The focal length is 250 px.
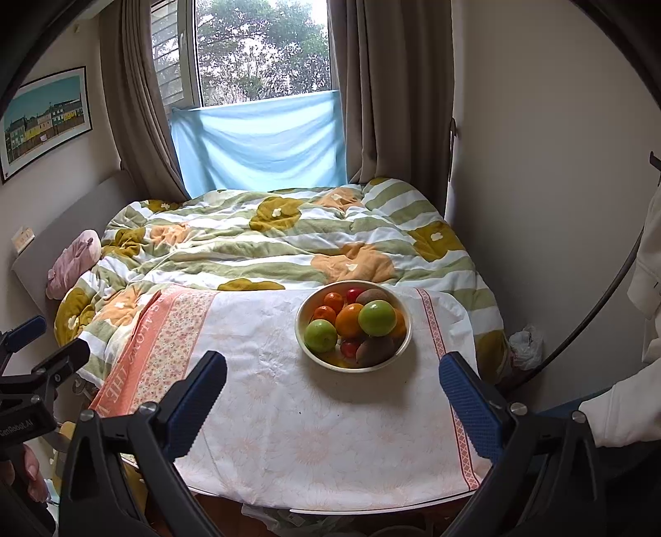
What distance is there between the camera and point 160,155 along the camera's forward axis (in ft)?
3.91

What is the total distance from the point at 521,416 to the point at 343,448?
0.984ft

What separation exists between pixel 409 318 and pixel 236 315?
1.089ft

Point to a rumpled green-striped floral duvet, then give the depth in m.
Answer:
(269, 247), 0.954 m

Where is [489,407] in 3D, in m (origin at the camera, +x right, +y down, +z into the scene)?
(0.056, 0.044, 0.069)

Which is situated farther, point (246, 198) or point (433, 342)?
point (246, 198)

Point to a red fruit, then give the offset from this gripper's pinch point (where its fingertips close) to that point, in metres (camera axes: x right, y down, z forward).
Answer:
(353, 294), offset (0.041, -0.012, 0.349)

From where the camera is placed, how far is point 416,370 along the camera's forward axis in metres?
0.38

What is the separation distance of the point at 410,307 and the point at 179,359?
0.46m

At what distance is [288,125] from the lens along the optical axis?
1328mm

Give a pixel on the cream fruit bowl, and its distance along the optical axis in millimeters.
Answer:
(396, 351), 385 millimeters

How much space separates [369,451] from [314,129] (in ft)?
5.19

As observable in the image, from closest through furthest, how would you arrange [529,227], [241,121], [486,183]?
[529,227] → [486,183] → [241,121]

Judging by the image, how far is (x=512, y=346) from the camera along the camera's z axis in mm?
676

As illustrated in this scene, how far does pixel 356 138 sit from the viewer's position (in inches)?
46.31

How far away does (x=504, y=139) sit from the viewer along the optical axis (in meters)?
0.73

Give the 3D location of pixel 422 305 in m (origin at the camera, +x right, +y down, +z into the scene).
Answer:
(0.180, 0.046, 0.477)

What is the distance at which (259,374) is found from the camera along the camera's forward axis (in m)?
0.39

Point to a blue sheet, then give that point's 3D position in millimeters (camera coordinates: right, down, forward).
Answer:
[260, 144], at (-451, -869, 1395)

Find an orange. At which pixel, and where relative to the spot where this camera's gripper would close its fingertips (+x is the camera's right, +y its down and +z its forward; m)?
[349, 318], offset (0.028, 0.021, 0.267)

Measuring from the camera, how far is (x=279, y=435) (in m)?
0.31

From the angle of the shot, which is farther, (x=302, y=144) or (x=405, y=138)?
(x=302, y=144)
